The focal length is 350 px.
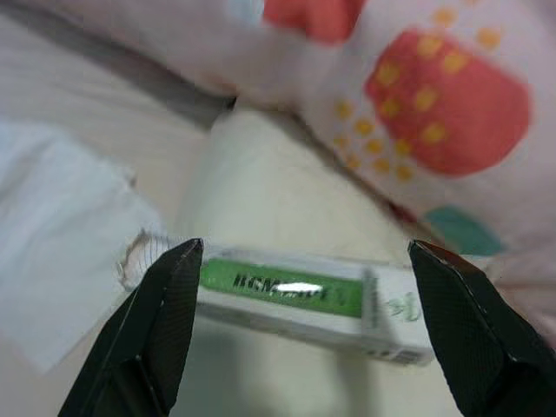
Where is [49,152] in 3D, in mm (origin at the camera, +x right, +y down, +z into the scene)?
(-137, -31, 209)

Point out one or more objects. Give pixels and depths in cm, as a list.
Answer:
- green label [287,299]: 14.8 cm

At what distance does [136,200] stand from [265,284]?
4.14 inches

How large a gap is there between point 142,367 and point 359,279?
0.105 meters

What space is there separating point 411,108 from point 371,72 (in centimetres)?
2.6

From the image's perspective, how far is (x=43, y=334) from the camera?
17.3 cm

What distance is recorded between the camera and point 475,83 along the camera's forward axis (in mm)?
156

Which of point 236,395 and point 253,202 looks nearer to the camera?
point 236,395

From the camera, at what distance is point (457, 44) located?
0.157 metres

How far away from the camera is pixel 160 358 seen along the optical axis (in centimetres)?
7.5

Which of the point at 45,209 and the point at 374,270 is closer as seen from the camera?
the point at 374,270

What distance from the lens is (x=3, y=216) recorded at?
0.630 feet

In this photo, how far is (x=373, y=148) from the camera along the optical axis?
0.624 feet

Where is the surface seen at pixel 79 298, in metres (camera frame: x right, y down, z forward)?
(-0.104, 0.048, 0.184)

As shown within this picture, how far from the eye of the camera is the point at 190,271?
0.101 m

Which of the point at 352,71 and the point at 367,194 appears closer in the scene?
the point at 352,71

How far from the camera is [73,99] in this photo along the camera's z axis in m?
0.272

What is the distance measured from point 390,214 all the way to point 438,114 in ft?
0.219
